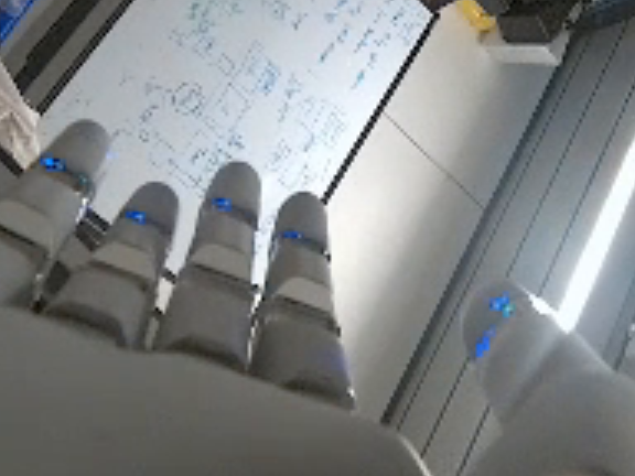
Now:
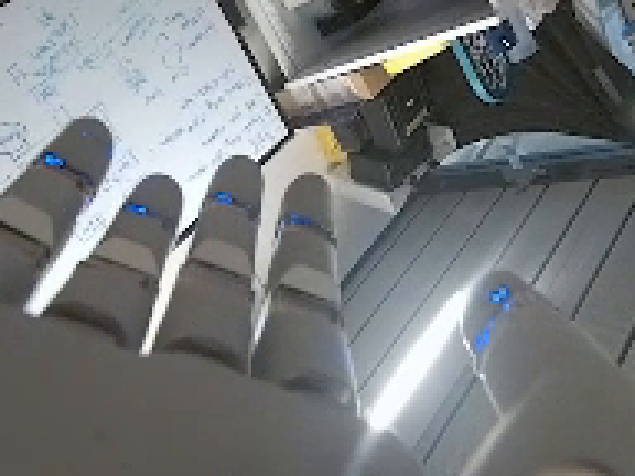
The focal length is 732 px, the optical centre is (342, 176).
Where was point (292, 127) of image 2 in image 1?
[435, 8]
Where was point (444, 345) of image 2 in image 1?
out of view
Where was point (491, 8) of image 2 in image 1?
out of view
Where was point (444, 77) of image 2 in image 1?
out of view
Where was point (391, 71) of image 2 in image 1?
out of view
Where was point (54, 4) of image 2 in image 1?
out of view
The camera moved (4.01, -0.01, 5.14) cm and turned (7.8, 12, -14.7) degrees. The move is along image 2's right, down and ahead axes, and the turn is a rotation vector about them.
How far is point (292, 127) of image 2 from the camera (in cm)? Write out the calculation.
Same point in image 1: (435, 8)
Lens distortion: small, but non-square pixels can throw off triangulation
Depth by eye: about 239.4 cm
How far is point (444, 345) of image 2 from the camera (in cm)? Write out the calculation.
Same point in image 1: out of view, so can't triangulate
Depth by eye: about 205.2 cm
